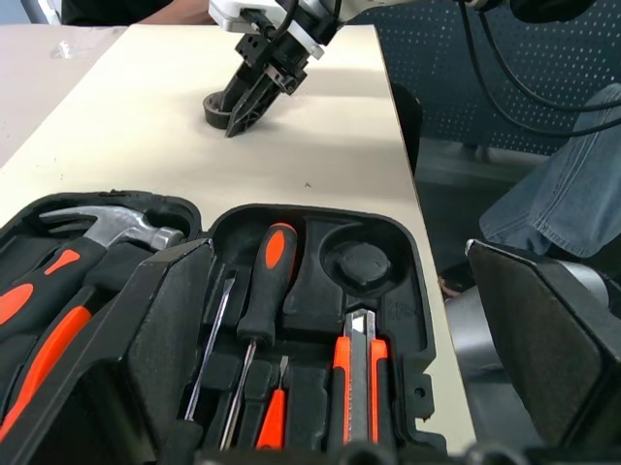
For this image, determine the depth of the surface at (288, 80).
13.6in
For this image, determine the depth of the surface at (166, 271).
3.0in
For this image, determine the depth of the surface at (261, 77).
14.1in
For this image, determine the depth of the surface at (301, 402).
7.3in
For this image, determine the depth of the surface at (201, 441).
7.0in
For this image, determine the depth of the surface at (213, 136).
14.9in
